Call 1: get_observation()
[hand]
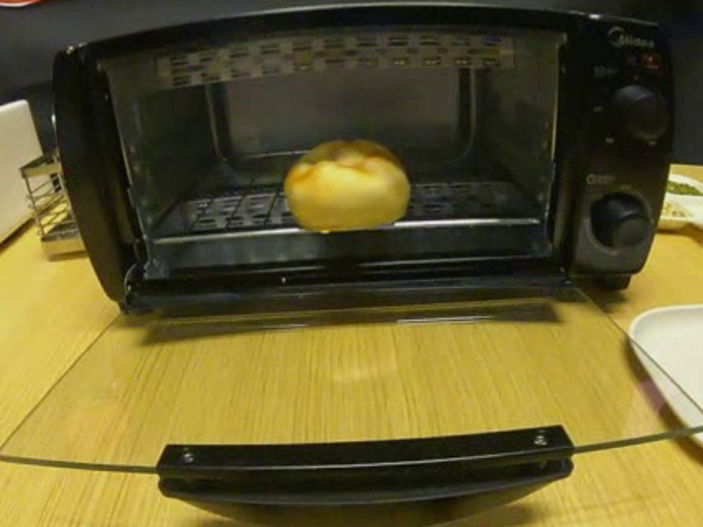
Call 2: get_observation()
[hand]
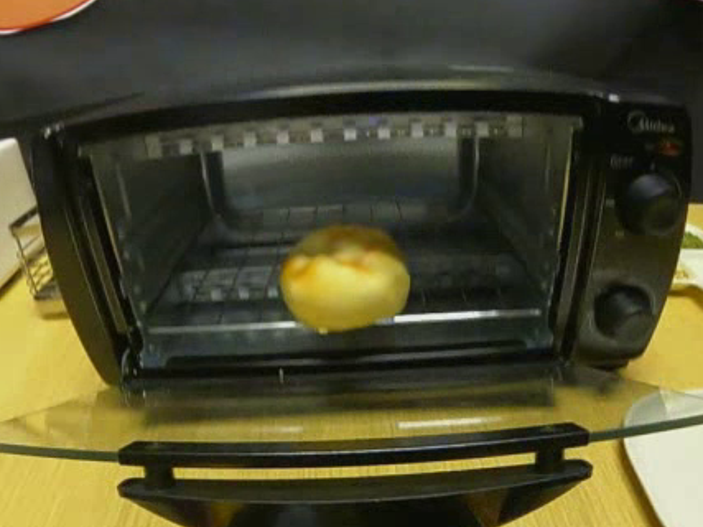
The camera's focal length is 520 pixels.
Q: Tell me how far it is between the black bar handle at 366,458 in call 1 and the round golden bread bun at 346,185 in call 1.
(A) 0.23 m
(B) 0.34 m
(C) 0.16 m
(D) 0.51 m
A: C
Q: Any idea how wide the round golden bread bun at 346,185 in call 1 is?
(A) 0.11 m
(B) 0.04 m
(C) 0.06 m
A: C
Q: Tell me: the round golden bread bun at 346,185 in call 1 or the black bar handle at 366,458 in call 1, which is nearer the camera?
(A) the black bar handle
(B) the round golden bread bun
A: A
